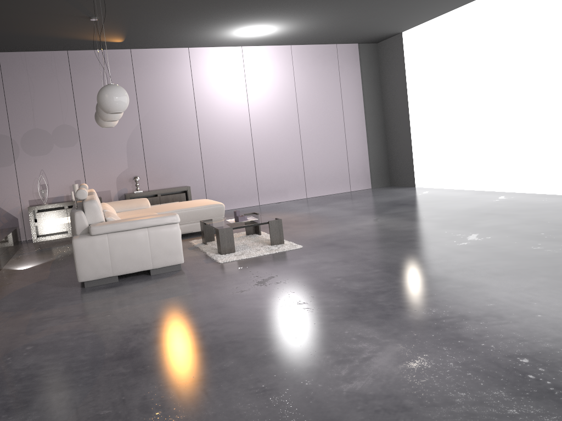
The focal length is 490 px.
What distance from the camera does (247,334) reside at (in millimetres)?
2776

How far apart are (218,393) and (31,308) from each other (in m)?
2.38

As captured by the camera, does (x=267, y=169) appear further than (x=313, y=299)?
Yes

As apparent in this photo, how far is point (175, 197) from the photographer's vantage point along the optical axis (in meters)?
8.27

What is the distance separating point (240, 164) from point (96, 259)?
5.04 m

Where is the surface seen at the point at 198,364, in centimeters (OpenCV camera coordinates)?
(-41, 89, 244)

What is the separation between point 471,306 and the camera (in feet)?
9.28

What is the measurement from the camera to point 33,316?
11.7ft

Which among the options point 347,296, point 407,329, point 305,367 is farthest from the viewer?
point 347,296

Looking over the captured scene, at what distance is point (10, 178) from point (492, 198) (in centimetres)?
737

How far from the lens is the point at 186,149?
8734 millimetres

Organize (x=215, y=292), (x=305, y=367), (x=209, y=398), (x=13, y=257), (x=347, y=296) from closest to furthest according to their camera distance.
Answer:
(x=209, y=398) < (x=305, y=367) < (x=347, y=296) < (x=215, y=292) < (x=13, y=257)

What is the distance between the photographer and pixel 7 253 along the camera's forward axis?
239 inches

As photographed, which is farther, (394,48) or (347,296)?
(394,48)

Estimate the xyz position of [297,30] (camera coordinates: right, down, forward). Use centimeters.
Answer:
(29, -266, 831)

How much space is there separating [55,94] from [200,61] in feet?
8.15

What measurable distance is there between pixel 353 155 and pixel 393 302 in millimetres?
7134

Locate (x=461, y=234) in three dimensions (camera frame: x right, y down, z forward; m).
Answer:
(1.77, 0.48, 4.78)

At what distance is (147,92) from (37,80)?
173 cm

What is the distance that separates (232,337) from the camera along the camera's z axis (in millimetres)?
2744

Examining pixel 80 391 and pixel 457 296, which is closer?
pixel 80 391

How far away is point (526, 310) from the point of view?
2.68 m

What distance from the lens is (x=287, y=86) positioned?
9.41 m
